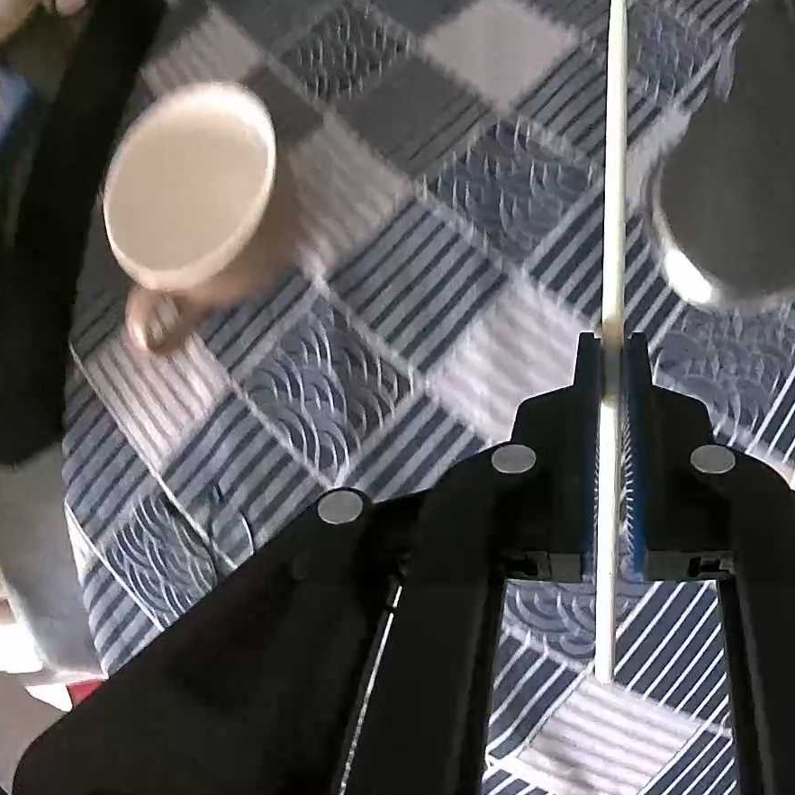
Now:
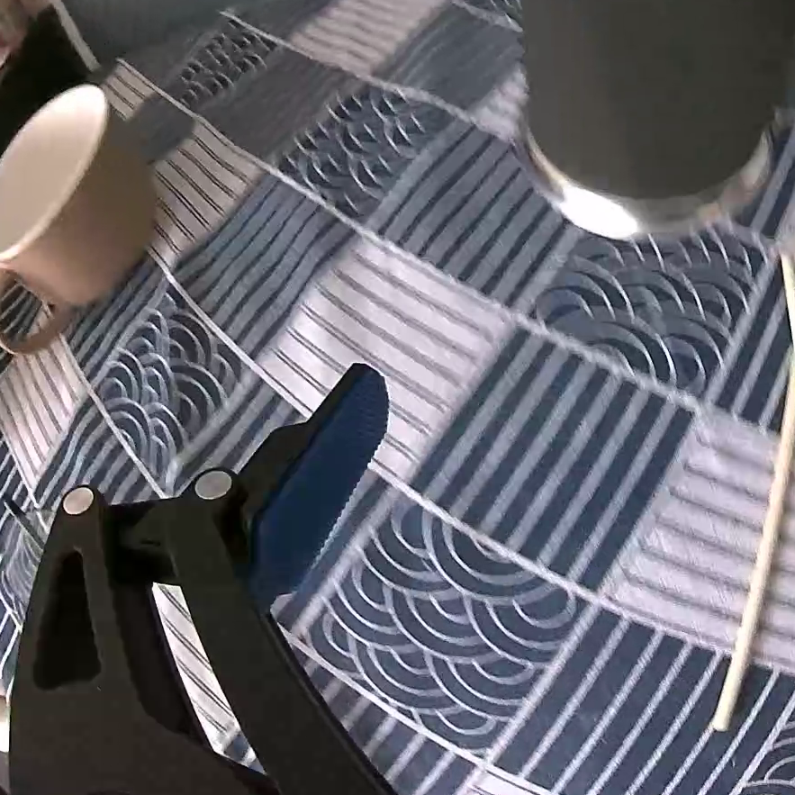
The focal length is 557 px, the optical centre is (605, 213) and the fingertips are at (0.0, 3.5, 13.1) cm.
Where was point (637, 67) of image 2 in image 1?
[778, 235]
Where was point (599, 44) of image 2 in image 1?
[759, 216]
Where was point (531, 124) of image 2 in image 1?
[664, 205]
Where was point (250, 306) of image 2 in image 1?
[413, 326]
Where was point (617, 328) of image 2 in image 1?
[707, 379]
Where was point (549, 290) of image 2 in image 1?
[664, 345]
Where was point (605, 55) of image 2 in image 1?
[760, 222]
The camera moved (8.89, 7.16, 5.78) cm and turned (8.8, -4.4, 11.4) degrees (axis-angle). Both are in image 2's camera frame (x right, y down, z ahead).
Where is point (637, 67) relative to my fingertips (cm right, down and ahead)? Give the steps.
In image 1: (778, 235)
Lens distortion: small
With the camera's turn undone = (778, 235) rotated by (-8.8, 4.4, -11.4) degrees = (838, 282)
Shift in y = 282 − 67 = 215 px
Pixels from centre = 282 − 213 = 69 px
Depth = (focal length × move down − pixels from centre × move ahead) ÷ shift = (557 × 7.16 − 69 × 5.78) ÷ 215 = (3988.12 − 398.82) ÷ 215 = 3589.3 ÷ 215 = 16.7 cm
Right of the camera = (x − centre x) × depth ÷ focal length = (637 − 605) × 16.7 ÷ 557 = 1.0 cm
Down from the camera = (y − centre y) × depth ÷ focal length = (67 − 213) × 16.7 ÷ 557 = -4.4 cm
From the fingertips = (right, down, depth) − fingertips = (1.0, -4.4, 16.7) − (0.0, 3.5, 13.1) = (1.0, -7.9, 3.6) cm
Between the fingers? no
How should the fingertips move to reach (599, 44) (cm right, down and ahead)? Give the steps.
In image 1: (759, 216)
Lens distortion: small
With the camera's turn undone = (759, 216) rotated by (-8.8, 4.4, -11.4) degrees = (814, 267)
Shift in y = 267 − 44 = 223 px
Pixels from centre = 267 − 213 = 54 px
Depth = (focal length × move down − pixels from centre × move ahead) ÷ shift = (557 × 7.16 − 54 × 5.78) ÷ 223 = (3988.12 − 312.12) ÷ 223 = 3676 ÷ 223 = 16.5 cm
Right of the camera ≈ -0.2 cm
Down from the camera ≈ -5.2 cm
From the fingertips = (right, down, depth) − fingertips = (-0.2, -5.2, 16.5) − (0.0, 3.5, 13.1) = (-0.2, -8.7, 3.4) cm
Between the fingers? no
